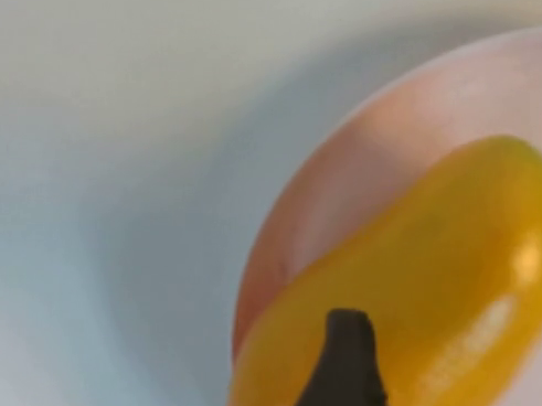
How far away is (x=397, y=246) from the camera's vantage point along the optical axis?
0.526 feet

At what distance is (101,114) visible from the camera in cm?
20.7

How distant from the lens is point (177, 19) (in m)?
0.197

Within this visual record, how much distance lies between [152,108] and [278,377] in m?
0.092

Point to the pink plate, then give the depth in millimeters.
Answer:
[435, 114], 192 millimeters

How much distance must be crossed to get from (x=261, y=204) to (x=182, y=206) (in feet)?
0.082

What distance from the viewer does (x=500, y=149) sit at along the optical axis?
0.165 m

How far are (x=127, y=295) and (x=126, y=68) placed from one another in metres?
0.073

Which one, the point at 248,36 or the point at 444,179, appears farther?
the point at 248,36

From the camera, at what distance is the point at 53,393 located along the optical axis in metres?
0.233

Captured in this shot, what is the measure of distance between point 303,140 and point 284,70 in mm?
22

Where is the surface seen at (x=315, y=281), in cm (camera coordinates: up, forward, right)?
(-2.0, 16.8, 1.1)

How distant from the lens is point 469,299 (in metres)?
0.151

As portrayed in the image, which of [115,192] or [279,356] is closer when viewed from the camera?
[279,356]

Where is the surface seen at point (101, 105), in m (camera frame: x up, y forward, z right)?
(0.030, 0.206, -0.052)

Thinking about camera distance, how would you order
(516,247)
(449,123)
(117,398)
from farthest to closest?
(117,398) > (449,123) > (516,247)

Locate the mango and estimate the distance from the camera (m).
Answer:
(457, 291), 0.152 m

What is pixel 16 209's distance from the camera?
0.217 m

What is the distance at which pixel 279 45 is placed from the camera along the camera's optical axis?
0.197 m
